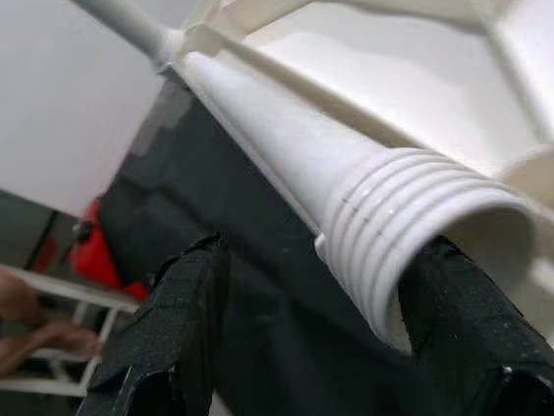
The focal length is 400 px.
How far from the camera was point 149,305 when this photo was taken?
72 millimetres

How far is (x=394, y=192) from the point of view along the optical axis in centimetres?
8.5

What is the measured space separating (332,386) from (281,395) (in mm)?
30

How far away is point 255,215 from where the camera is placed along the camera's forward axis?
0.815 feet

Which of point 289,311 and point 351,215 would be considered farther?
point 289,311

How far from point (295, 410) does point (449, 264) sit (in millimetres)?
122

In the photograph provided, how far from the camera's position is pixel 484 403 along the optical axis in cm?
6.2

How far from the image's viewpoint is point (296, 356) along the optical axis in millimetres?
179

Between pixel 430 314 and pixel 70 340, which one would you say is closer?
pixel 430 314

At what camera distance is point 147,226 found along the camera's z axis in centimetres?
37.6

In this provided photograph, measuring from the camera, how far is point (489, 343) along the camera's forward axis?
62mm

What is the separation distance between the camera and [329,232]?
93 millimetres

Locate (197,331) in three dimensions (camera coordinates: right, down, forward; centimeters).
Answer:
(-1.4, 2.2, 6.9)

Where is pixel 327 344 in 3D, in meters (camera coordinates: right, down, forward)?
(0.022, 0.059, 0.169)

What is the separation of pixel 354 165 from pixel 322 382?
0.102 metres

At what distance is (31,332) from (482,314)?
1113 mm

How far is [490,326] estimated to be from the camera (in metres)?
0.064

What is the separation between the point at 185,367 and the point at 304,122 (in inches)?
4.31

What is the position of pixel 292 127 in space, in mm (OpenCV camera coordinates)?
(6, -31, 152)

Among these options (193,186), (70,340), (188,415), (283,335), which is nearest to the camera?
(188,415)

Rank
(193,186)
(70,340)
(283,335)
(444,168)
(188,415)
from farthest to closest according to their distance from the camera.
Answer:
(70,340)
(193,186)
(283,335)
(444,168)
(188,415)

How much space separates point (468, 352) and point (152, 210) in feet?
1.158
